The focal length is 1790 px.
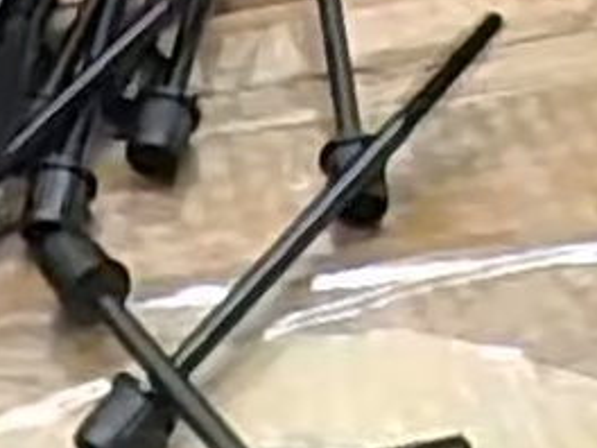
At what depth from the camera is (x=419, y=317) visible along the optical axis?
0.273m

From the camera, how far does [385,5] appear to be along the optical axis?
326 mm

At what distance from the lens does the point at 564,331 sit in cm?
26.9

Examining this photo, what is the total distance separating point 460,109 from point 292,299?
0.050 m

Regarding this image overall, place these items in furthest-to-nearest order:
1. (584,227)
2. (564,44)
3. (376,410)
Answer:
(564,44) → (584,227) → (376,410)

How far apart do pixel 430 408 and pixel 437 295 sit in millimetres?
22

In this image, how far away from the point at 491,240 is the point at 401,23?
0.182 feet

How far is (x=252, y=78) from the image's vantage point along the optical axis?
31.4cm

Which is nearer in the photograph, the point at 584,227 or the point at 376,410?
the point at 376,410

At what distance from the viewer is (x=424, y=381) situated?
26.3 cm

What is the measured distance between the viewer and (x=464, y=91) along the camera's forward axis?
1.009 ft

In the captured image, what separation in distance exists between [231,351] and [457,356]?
3.3 cm

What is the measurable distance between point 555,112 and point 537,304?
4.4cm

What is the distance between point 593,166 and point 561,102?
0.016 metres

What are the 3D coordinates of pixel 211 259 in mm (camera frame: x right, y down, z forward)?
(-14, 5, 281)

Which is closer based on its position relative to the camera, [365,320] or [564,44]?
[365,320]

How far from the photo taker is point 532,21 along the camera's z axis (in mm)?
325

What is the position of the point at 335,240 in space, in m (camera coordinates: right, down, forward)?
(0.006, 0.003, 0.284)

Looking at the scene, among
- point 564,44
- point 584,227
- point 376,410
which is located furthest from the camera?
point 564,44

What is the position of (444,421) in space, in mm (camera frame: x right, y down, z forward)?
(21, 28, 258)

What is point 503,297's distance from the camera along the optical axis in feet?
0.903

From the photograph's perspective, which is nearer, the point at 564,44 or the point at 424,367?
the point at 424,367

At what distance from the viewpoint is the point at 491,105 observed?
306mm
